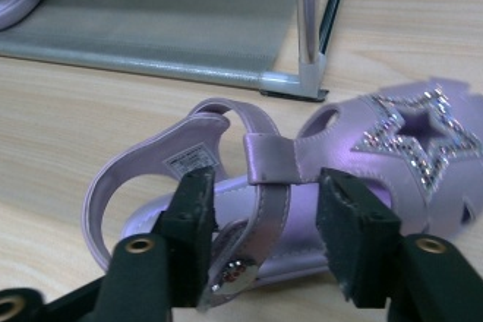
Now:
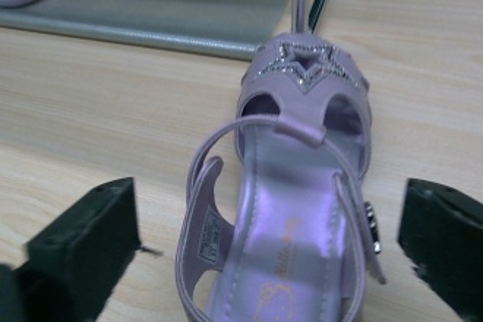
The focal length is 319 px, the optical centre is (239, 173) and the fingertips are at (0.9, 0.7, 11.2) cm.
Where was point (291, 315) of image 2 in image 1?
out of view
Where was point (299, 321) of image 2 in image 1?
out of view
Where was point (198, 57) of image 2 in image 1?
[194, 86]
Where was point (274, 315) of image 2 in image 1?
out of view
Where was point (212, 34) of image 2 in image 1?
[209, 57]
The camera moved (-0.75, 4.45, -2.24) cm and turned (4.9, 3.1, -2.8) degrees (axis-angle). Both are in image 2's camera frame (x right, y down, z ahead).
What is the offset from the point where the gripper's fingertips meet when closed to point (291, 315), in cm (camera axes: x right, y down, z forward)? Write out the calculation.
In image 1: out of view, so can't triangulate
Estimated depth: about 12.8 cm
Right of the camera = (x - centre x) * depth / focal length = (291 - 239) * 12.8 / 319 = 2.1 cm
Down from the camera = (y - centre y) * depth / focal length = (315 - 173) * 12.8 / 319 = 5.7 cm
From the fingertips = (right, down, depth) - fingertips = (2.1, 5.7, 12.8) - (0.9, 0.7, 11.2) = (1.2, 5.0, 1.6) cm
Between the fingers? no
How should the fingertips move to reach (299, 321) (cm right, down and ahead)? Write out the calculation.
In image 1: out of view, so can't triangulate
Estimated depth: about 12.6 cm
Right of the camera = (x - centre x) * depth / focal length = (299 - 239) * 12.6 / 319 = 2.4 cm
Down from the camera = (y - centre y) * depth / focal length = (321 - 173) * 12.6 / 319 = 5.8 cm
From the fingertips = (right, down, depth) - fingertips = (2.4, 5.8, 12.6) - (0.9, 0.7, 11.2) = (1.5, 5.1, 1.4) cm
Between the fingers? no
